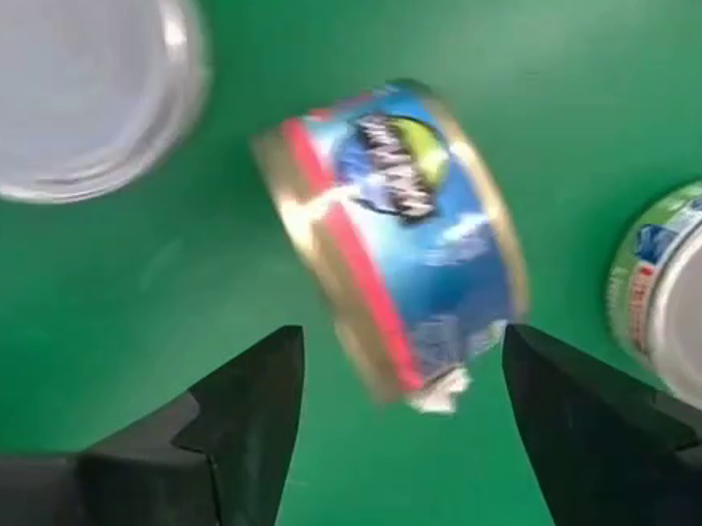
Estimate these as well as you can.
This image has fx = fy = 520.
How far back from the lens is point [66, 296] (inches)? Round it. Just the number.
8
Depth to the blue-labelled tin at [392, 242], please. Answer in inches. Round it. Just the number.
4
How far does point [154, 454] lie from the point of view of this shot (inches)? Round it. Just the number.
2
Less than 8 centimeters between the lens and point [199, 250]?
no
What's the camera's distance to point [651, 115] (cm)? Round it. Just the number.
18
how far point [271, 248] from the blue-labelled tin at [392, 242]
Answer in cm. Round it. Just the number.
10
